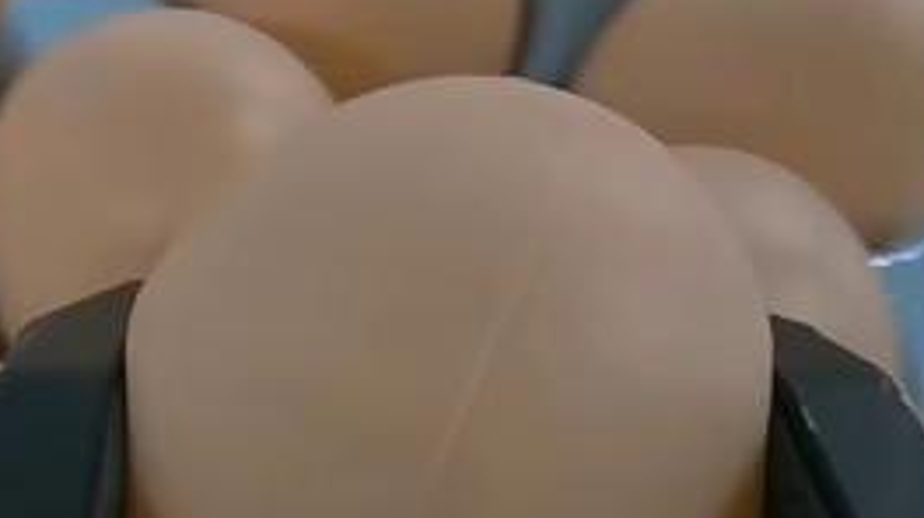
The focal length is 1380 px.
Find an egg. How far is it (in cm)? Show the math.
Location: (449, 369)
Edges: (134, 481), (757, 481)
Apparent size = 757 - 134 = 623 px
Physical size ≈ 3.5 cm
Distance from the camera = focal length × physical size / apparent size = 1380 × 3.5 / 623 = 7.8 cm
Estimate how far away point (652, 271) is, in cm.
7.7
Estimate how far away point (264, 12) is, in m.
0.152
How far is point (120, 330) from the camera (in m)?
0.089
